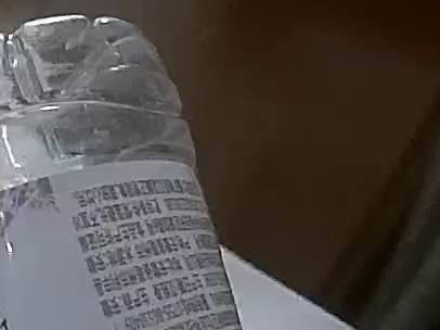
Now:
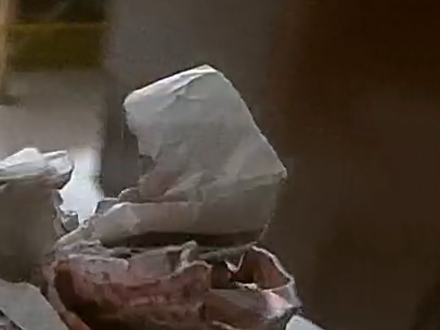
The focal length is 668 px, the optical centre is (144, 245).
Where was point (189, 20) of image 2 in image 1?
out of view
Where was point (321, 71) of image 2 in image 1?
out of view
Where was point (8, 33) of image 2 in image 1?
out of view
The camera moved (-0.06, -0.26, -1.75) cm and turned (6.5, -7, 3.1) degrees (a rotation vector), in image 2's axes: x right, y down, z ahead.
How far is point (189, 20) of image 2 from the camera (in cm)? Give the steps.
Match in image 1: out of view, so can't triangulate
Depth ≈ 96.2 cm
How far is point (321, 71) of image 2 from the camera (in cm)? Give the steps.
Match in image 1: out of view, so can't triangulate
Depth ≈ 57.0 cm
